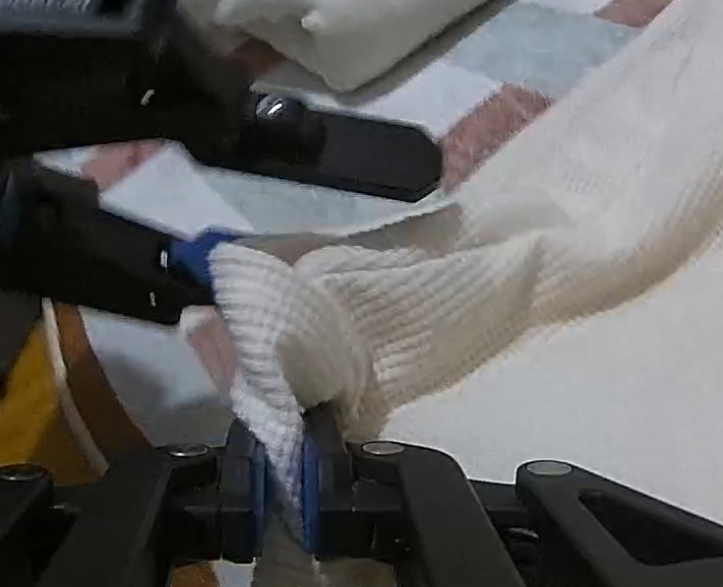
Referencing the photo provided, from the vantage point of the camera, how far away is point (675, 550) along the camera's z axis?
0.078m

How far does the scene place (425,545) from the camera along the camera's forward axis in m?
0.076

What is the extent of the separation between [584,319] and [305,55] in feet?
0.887

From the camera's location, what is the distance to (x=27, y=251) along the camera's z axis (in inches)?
7.32

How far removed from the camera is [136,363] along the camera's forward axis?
31.2 centimetres

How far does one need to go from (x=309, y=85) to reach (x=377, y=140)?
0.243 meters

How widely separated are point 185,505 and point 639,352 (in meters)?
0.125

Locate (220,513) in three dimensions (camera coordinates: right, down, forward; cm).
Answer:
(-1.8, 2.9, 9.5)

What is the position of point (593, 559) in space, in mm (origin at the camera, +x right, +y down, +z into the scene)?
(24, 27, 72)

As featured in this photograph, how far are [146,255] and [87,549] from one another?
5.69 inches

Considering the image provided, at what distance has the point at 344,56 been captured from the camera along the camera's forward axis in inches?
14.90

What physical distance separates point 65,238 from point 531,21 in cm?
27.9

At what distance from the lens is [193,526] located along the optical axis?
0.309 ft

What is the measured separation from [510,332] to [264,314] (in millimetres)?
80

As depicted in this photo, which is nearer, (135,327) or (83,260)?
(83,260)

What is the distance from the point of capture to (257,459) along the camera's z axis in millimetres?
111

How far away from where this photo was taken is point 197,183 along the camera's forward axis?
0.397 metres

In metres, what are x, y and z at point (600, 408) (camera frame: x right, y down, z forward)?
(0.057, 0.028, 0.172)

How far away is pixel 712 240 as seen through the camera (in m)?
0.197

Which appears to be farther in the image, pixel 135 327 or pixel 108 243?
pixel 135 327
